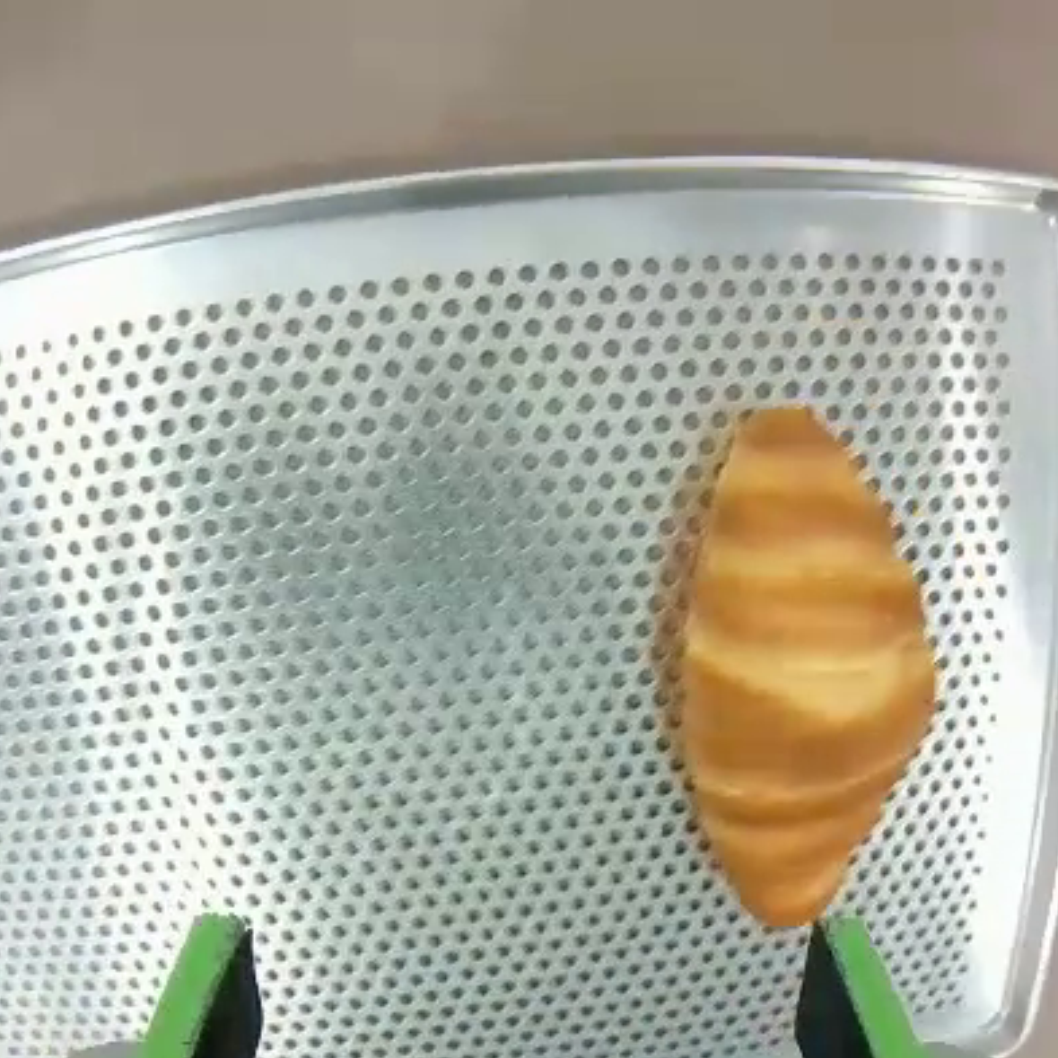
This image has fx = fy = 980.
Prompt: Measured side to side, is the croissant seen at (803, 663) larger than 14 centimetres? (Y/N)
Response: N

Prompt: Camera-to-croissant seen at (803, 663) range, in cm? Just the number.
Response: 22.5

